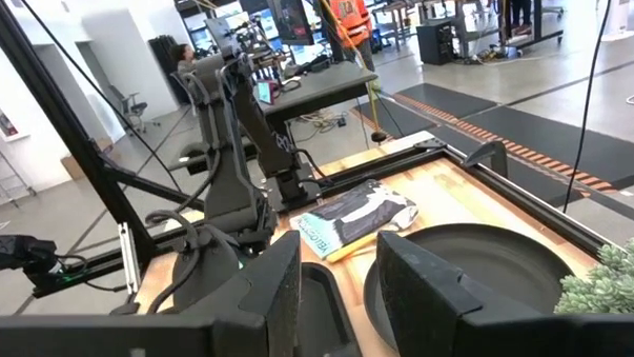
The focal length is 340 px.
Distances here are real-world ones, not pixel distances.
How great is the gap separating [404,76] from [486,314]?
5.21 m

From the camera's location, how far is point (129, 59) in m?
5.16

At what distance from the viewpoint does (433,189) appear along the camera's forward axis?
70.6cm

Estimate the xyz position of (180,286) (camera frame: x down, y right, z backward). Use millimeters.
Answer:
(96, -121, -295)

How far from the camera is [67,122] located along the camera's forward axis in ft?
2.08

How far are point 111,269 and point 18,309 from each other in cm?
240.4

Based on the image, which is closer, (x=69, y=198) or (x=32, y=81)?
(x=32, y=81)

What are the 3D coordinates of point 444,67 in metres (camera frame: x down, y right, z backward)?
(-1.530, 1.765, -4.762)

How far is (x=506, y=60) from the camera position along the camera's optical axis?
4.21 metres

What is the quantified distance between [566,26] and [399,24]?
220.8cm

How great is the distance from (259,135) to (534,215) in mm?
494

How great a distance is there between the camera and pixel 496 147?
712 millimetres

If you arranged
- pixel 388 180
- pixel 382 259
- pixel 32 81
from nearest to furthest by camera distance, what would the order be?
1. pixel 382 259
2. pixel 32 81
3. pixel 388 180

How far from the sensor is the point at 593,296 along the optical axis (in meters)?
0.29

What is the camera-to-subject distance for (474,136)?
106.57 inches

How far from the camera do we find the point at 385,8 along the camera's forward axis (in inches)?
197.72

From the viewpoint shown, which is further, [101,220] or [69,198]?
[69,198]

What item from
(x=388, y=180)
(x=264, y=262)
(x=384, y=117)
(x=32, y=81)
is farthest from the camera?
(x=384, y=117)

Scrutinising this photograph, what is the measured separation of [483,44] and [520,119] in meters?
2.39

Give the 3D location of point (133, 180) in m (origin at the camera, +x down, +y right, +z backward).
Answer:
(0.005, -0.388, -0.707)

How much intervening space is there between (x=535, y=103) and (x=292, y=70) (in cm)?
241.4

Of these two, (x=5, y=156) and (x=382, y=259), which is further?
(x=5, y=156)

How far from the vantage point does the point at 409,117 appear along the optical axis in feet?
11.37
